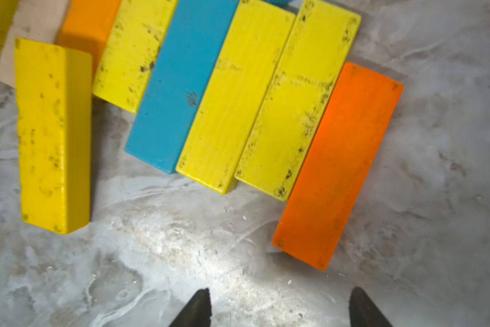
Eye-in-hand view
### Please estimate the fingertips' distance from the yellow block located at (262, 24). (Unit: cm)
Approx. 11.8 centimetres

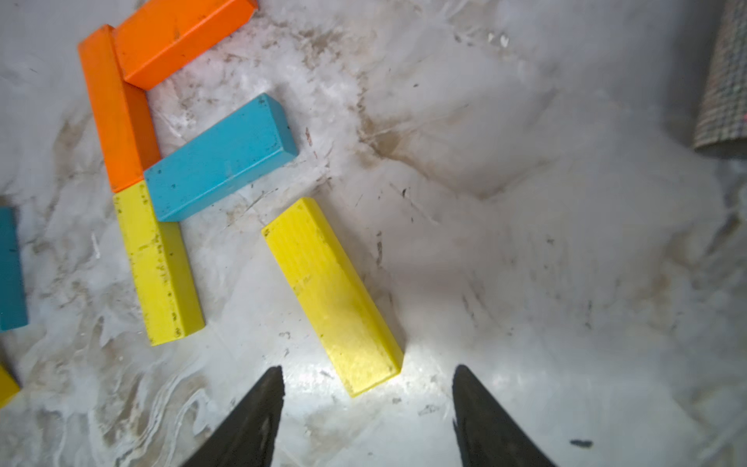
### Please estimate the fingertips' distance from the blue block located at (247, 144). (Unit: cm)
Approx. 11.6 centimetres

